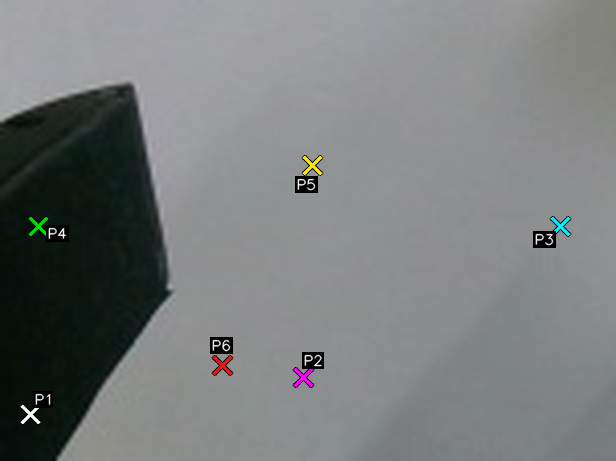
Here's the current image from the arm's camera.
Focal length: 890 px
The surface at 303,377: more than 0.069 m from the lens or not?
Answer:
yes
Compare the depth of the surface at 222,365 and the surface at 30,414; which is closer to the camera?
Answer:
the surface at 30,414
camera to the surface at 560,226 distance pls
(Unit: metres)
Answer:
0.143 m
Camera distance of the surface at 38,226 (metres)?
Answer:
0.084 m
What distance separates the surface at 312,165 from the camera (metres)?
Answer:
0.165 m
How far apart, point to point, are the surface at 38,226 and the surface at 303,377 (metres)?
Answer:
0.071 m
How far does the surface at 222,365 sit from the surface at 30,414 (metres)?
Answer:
0.071 m
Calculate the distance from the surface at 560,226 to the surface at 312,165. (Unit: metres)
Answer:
0.047 m
